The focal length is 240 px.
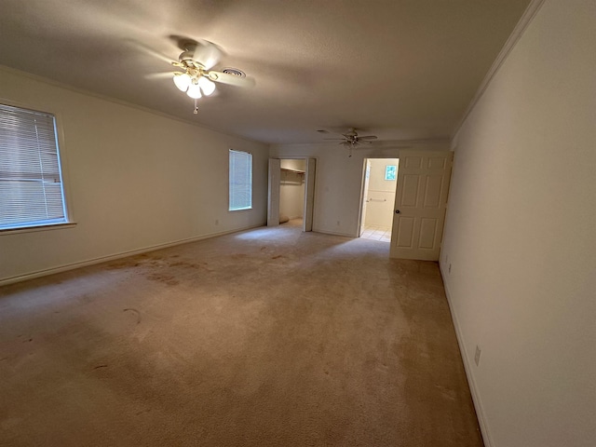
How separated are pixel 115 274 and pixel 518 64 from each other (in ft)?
15.0

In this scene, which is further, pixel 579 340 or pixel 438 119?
pixel 438 119

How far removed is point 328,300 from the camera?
2.83 m

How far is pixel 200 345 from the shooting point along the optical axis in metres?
1.99

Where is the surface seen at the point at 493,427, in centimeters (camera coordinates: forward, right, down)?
(124, 99, 104)

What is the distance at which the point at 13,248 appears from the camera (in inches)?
111

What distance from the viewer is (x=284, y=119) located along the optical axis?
414 centimetres

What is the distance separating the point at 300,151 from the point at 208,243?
11.3ft

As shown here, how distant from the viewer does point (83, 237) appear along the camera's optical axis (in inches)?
135

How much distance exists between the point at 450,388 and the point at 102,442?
6.79 ft

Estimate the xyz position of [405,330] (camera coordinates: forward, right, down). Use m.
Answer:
(2.30, 1.02, 1.01)

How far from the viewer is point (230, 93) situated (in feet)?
9.82

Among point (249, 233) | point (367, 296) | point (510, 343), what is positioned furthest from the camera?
point (249, 233)

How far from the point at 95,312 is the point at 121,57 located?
2430 millimetres

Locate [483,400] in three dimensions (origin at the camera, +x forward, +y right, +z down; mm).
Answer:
(1405, 1074, 1026)

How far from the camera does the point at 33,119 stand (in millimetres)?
2869

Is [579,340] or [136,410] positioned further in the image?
[136,410]

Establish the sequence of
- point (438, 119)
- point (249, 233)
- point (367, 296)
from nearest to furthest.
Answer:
point (367, 296)
point (438, 119)
point (249, 233)

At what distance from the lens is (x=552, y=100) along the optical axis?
1057 millimetres

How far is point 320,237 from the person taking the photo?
611 centimetres

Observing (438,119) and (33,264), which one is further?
(438,119)

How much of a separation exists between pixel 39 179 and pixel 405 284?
4.89 m

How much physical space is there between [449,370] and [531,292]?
114 centimetres
